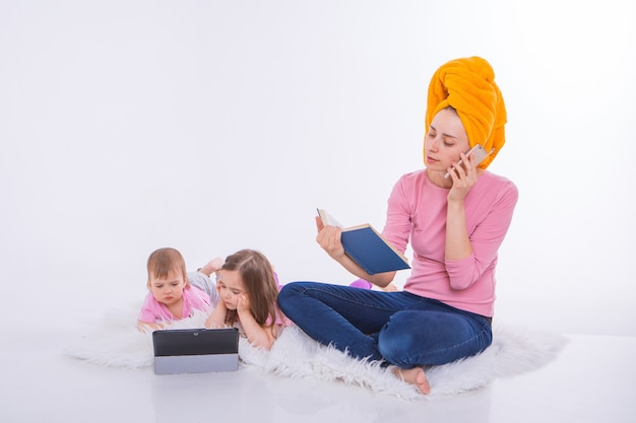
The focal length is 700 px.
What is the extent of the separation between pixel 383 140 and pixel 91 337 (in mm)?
2453

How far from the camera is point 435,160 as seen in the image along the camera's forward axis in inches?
89.4

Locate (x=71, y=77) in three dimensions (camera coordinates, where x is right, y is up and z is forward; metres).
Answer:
(-1.57, 0.85, 4.43)

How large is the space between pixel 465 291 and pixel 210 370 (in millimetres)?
884

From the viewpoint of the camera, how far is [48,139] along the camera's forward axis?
434cm

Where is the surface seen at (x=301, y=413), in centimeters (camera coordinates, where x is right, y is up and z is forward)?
(-5, -56, 193)

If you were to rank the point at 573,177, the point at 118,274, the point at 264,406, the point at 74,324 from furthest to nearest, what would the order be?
the point at 573,177
the point at 118,274
the point at 74,324
the point at 264,406

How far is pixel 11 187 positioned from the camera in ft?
13.7

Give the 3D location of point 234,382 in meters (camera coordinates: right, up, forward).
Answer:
(-0.26, -0.54, 2.19)

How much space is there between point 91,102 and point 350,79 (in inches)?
64.8

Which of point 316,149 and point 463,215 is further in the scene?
point 316,149

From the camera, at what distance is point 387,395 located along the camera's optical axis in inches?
82.2

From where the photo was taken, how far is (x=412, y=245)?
96.4 inches

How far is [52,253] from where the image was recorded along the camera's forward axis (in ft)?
12.6

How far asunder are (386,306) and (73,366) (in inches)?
42.8

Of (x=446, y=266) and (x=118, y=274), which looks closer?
(x=446, y=266)

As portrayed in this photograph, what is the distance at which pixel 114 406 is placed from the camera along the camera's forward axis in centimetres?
198

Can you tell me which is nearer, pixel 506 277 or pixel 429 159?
pixel 429 159

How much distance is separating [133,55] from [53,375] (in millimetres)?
2684

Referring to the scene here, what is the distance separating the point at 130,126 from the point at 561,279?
272 cm

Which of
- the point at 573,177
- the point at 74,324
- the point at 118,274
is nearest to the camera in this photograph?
the point at 74,324

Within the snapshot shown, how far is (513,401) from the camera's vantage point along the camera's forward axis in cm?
209

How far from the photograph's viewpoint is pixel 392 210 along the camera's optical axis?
245 centimetres
